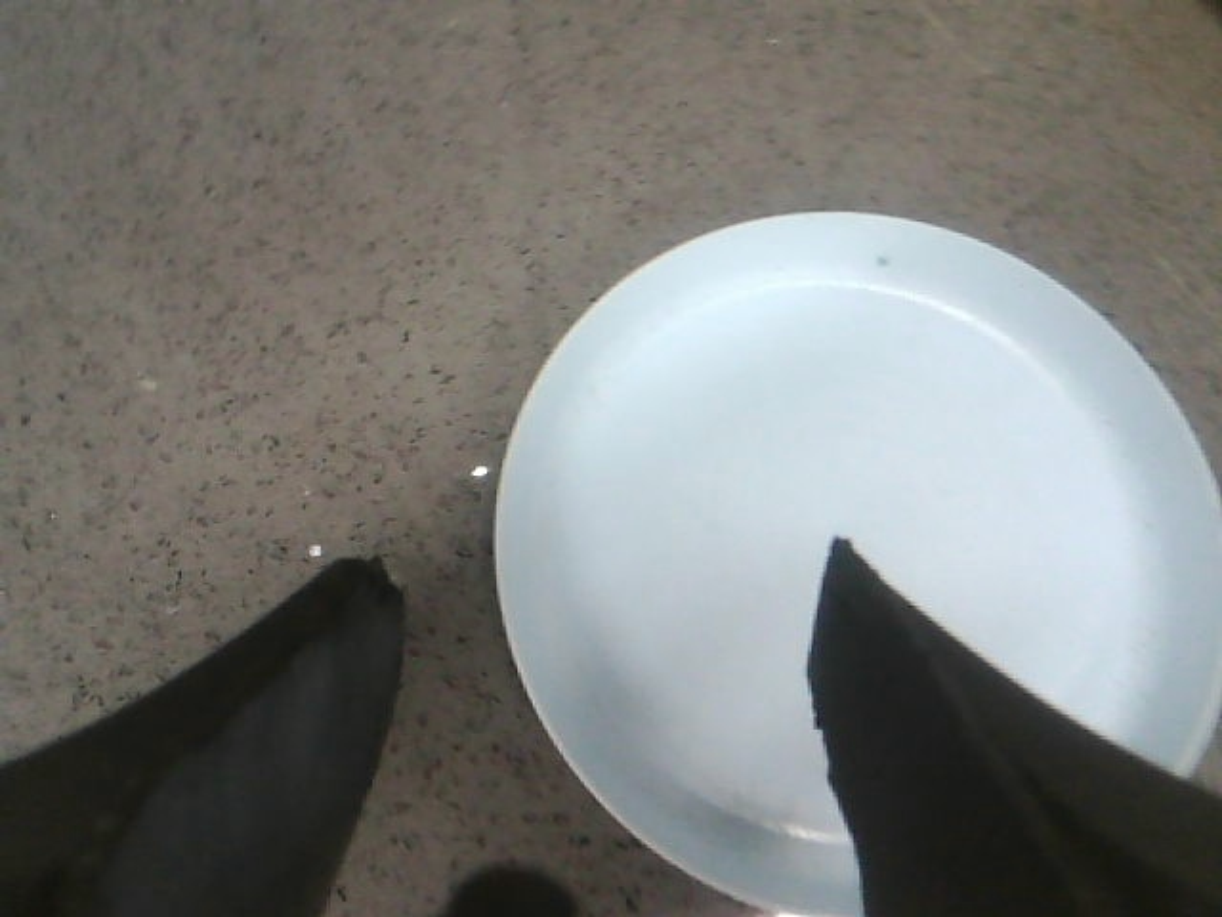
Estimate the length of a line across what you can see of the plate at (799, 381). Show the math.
Actual size ~ 18.4 cm
Edge pixels: (525, 684), (1174, 405)
Size in the image = sqrt((1174 - 525)**2 + (684 - 405)**2) = 706 px
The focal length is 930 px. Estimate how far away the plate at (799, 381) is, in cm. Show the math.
Depth = focal length * actual size / size in the image = 930 * 18.4 / 706 = 24.2 cm
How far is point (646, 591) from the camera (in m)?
0.24
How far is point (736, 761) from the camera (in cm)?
22.6
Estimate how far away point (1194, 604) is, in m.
0.24
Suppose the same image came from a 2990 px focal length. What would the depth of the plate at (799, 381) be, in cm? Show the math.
Depth = focal length * actual size / size in the image = 2990 * 18.4 / 706 = 77.9 cm
